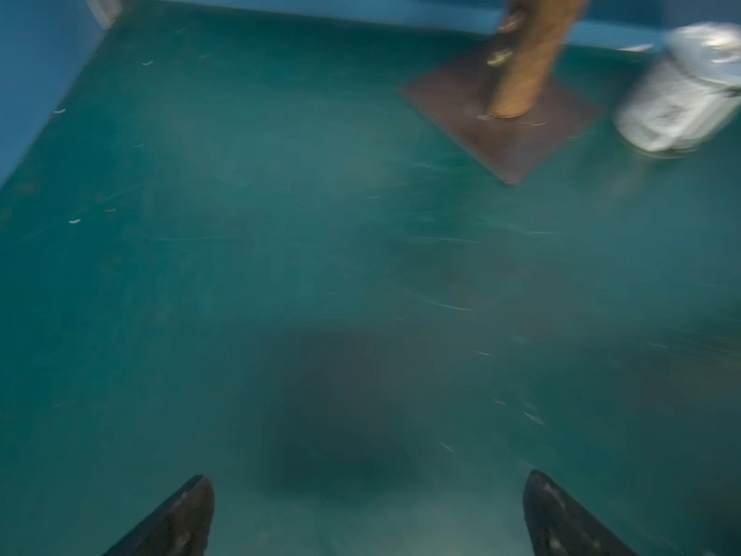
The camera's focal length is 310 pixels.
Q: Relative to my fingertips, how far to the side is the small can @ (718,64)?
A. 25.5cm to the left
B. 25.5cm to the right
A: B. 25.5cm to the right
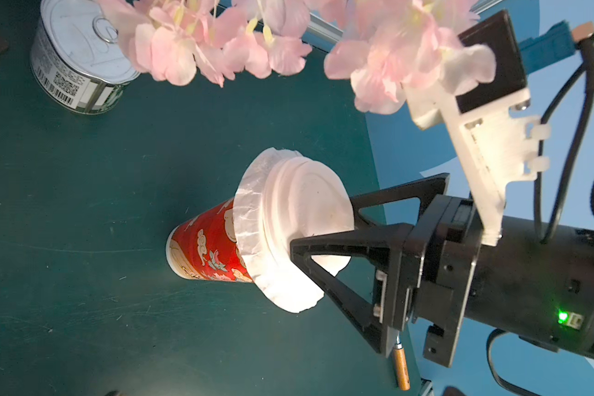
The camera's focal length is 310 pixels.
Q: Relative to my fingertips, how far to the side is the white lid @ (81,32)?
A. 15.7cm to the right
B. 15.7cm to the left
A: B. 15.7cm to the left
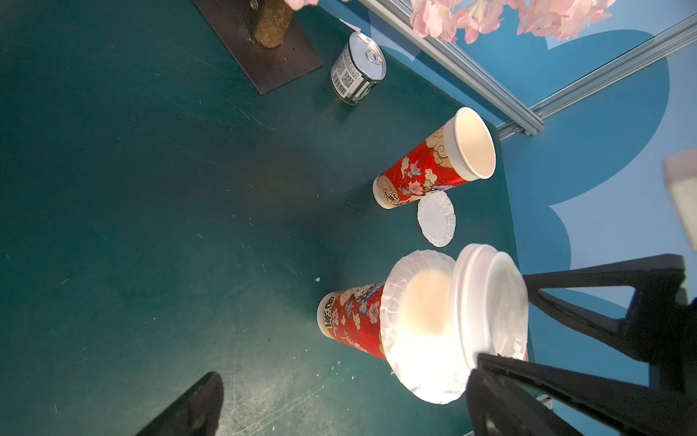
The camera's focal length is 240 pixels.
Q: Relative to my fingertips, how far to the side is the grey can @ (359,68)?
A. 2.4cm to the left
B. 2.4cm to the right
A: B. 2.4cm to the right
